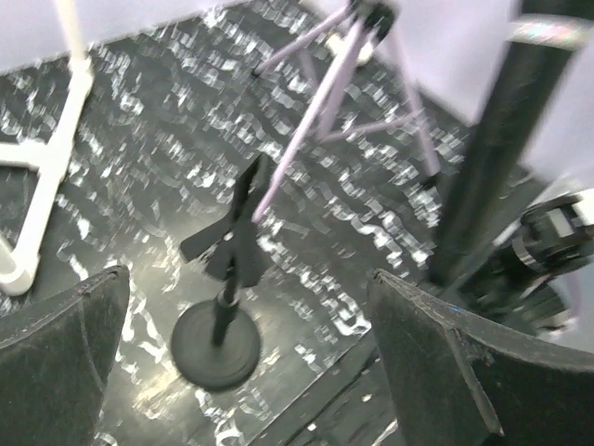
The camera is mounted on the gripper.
To bring the tool in line with the black clip at pixel (225, 242), nudge it left.
The forward offset of the black clip at pixel (225, 242) from the gripper's fingertips along the tool axis is 2.3 in.
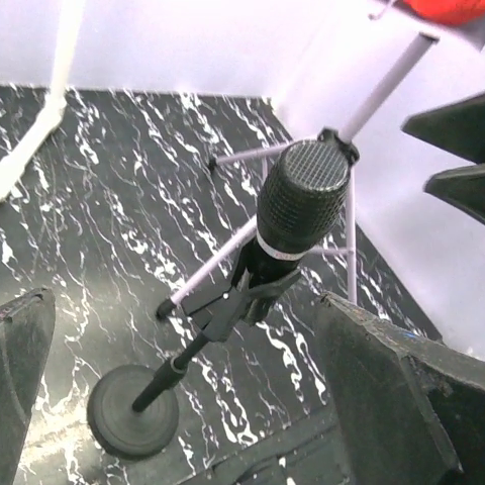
To bring the tool in line with the black microphone at pixel (305, 186), nudge it right.
The forward offset of the black microphone at pixel (305, 186) from the gripper's fingertips along the tool axis is 2.9 in.
